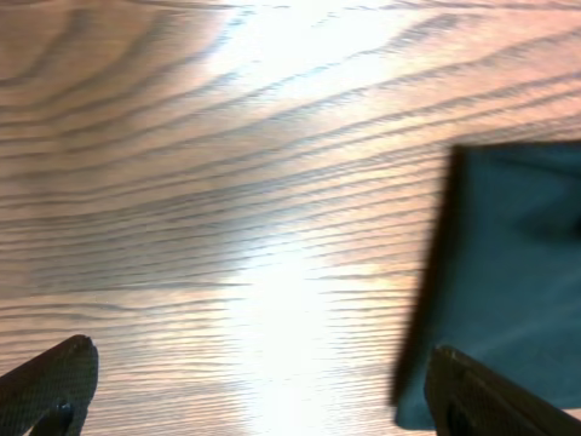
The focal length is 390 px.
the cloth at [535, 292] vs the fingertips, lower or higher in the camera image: higher
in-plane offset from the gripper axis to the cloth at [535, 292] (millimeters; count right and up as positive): (163, -70)
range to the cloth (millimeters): 234
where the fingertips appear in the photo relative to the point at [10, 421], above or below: above
